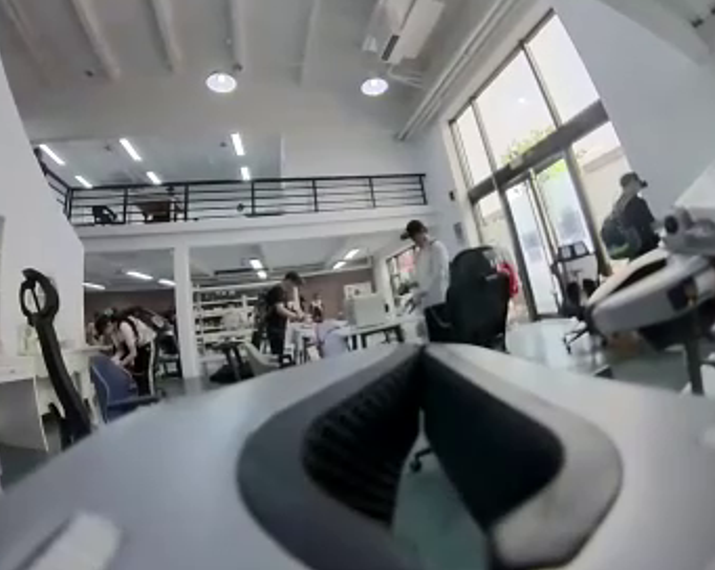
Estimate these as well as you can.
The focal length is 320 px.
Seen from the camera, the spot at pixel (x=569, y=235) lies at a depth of 13.1 ft.
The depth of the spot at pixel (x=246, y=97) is 20.3 ft.
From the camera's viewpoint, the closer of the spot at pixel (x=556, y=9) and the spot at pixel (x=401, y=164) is the spot at pixel (x=556, y=9).
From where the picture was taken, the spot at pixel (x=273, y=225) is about 19.7 ft away.
